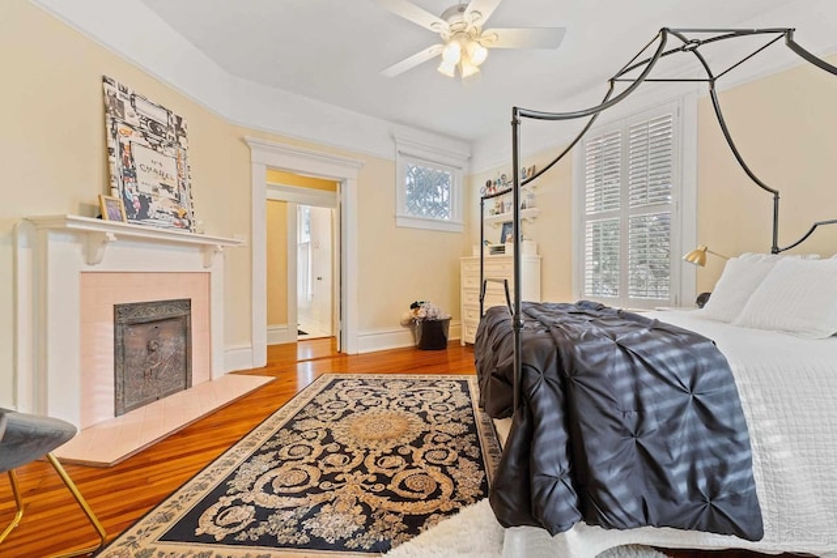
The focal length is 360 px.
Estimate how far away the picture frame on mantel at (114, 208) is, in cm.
231.2
